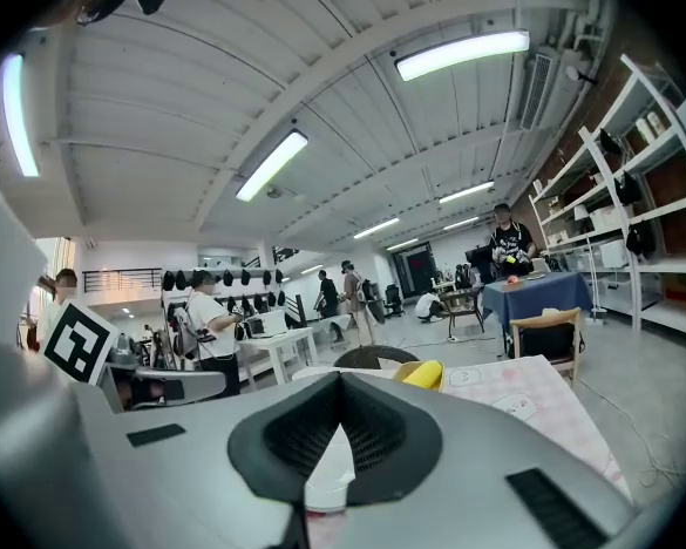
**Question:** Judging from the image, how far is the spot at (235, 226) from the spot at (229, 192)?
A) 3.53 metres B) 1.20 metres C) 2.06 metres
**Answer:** B) 1.20 metres

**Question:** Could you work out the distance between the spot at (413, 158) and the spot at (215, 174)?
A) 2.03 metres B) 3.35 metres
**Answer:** B) 3.35 metres

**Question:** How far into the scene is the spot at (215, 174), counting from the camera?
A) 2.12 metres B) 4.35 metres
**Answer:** A) 2.12 metres

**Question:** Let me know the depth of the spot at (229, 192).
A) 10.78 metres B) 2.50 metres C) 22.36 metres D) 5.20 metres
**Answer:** B) 2.50 metres

